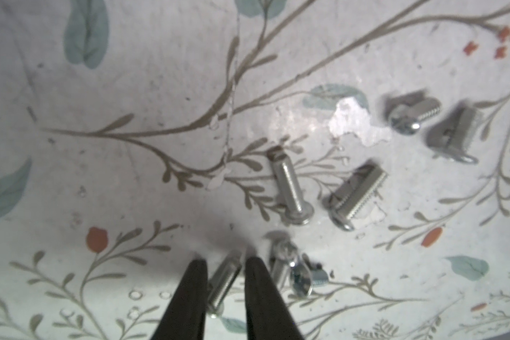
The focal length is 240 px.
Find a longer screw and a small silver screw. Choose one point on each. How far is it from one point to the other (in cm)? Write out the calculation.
Longer screw: pixel (356, 199), depth ≈ 8.7 cm
Small silver screw: pixel (298, 208), depth ≈ 8.5 cm
Difference across the image ≈ 2.2 cm
Depth difference = 8.7 − 8.5 = 0.2 cm
Straight-line distance = √(difference across the image² + depth difference²) = √(2.2² + 0.2²) = 2.2 cm
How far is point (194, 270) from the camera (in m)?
0.09
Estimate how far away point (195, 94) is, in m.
0.07
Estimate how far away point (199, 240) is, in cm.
9.0
